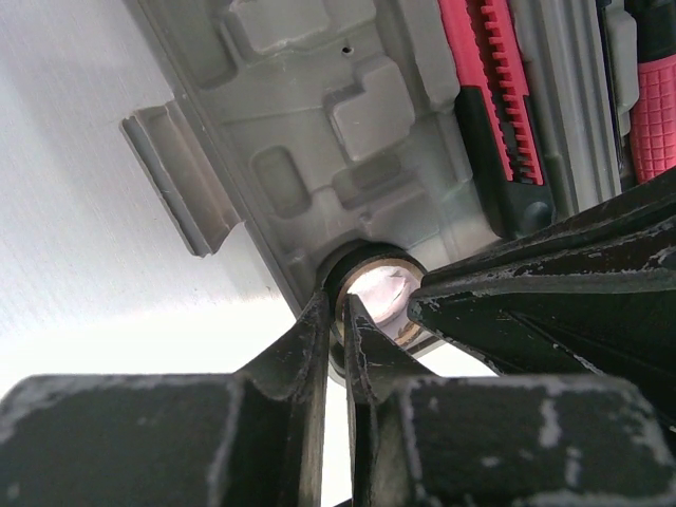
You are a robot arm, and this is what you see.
Input: From the camera's view, which side of the gripper is the red-handled screwdriver near (653, 113) not on, right or left?
Output: Left
Input: Suppose a grasp at the current spot misses the red-handled screwdriver near (653, 113). Seen from the camera, which side of the red-handled screwdriver near (653, 113) did the empty grasp land on, left or right?
Output: Left
